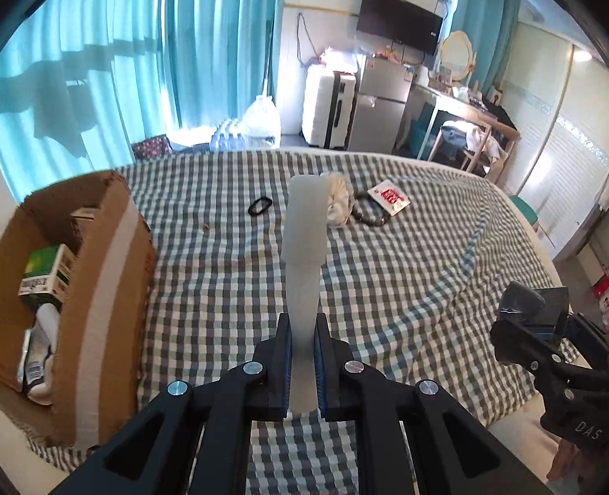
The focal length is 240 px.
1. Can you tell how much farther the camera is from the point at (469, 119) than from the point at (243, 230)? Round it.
1.1 metres
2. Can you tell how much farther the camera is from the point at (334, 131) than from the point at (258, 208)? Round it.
1.2 metres
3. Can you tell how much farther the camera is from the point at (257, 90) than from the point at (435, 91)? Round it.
0.3 metres
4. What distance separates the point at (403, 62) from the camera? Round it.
1.5 metres
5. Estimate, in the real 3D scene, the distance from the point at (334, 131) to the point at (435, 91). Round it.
0.9 metres
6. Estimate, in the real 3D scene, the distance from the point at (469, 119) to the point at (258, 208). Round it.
2.0 metres
